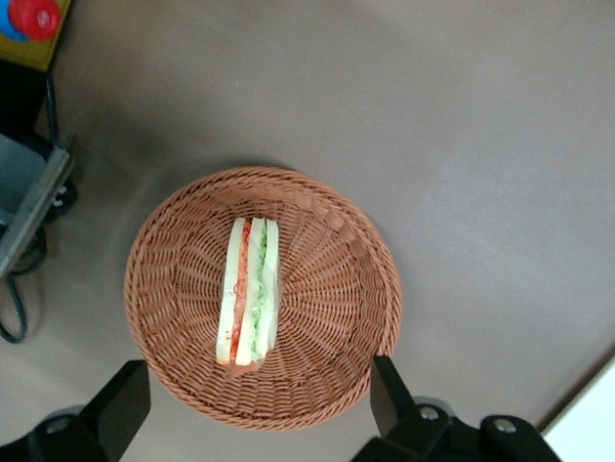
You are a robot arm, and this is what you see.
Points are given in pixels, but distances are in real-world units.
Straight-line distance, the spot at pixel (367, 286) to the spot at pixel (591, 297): 10.1 in.
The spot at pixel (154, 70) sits 16.1 in from the camera.
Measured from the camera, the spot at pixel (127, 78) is 16.2 in away.
